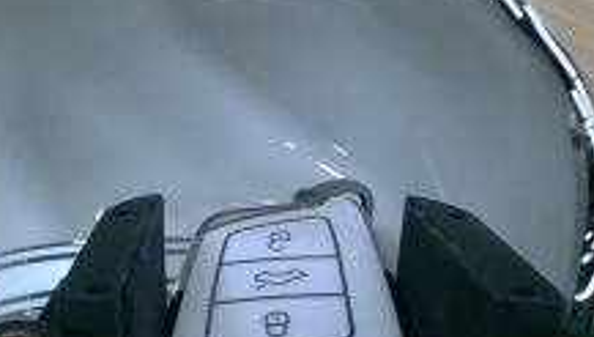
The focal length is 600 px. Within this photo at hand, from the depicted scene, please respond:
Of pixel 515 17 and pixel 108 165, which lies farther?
pixel 108 165

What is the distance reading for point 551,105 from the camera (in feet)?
0.324

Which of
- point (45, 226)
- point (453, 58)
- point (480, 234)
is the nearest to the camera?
point (480, 234)

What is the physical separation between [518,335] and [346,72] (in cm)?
7.6

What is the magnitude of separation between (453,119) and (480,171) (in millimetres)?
21

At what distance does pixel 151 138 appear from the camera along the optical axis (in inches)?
5.66

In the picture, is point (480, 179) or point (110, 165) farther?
point (110, 165)

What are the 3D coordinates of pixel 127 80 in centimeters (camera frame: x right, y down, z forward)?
(-4.1, -2.1, 14.1)

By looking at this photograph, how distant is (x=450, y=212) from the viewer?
9.6cm

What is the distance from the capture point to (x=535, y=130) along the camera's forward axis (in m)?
0.104

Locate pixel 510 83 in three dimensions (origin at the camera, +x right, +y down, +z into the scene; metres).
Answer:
(0.035, -0.014, 0.105)

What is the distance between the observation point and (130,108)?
14.4 centimetres

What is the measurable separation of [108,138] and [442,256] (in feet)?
0.297

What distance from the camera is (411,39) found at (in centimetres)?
11.7

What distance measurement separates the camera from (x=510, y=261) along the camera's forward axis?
0.081 meters

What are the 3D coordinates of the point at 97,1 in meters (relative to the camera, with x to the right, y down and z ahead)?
(-0.043, -0.035, 0.126)

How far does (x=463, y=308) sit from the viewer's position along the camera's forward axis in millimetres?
80

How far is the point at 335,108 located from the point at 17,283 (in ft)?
0.268

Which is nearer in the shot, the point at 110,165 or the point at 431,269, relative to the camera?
the point at 431,269

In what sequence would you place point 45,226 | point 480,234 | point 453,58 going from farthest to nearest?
1. point 45,226
2. point 453,58
3. point 480,234

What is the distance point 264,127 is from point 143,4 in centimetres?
3.9

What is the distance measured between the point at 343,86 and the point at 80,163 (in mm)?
66

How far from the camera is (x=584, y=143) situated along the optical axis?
0.095 meters
